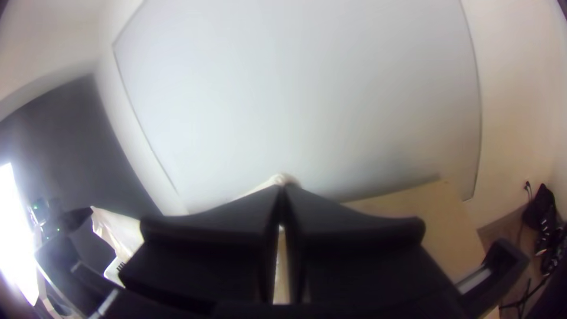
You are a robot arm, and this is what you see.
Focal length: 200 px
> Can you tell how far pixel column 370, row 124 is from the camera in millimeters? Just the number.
719
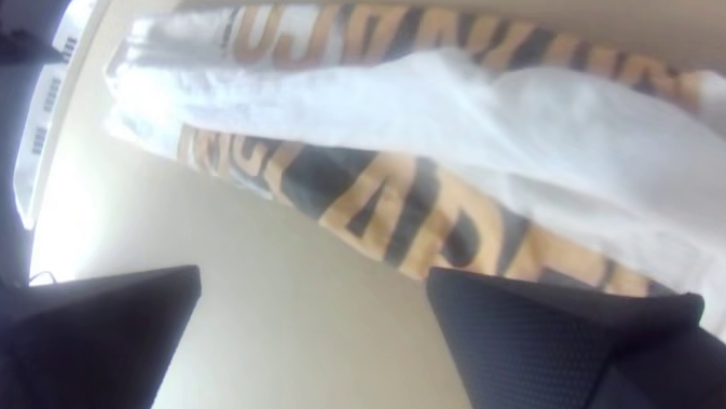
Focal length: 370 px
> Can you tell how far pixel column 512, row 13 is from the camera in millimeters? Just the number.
216
